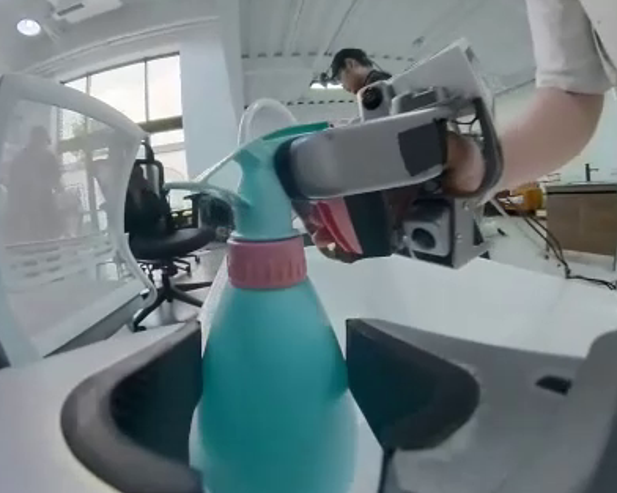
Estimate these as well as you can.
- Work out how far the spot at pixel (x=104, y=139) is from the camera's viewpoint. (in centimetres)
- Somewhere near 38.3 cm.
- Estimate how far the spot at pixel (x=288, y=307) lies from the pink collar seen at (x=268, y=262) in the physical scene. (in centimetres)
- Close to 2.2 cm.
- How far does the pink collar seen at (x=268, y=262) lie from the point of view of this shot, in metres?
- About 0.100 m.
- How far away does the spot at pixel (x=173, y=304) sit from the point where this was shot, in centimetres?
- Its depth is about 139.8 cm.
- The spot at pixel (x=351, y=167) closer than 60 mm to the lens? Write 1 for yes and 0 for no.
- 0
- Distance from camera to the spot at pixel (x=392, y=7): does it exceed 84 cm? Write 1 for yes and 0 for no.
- 1
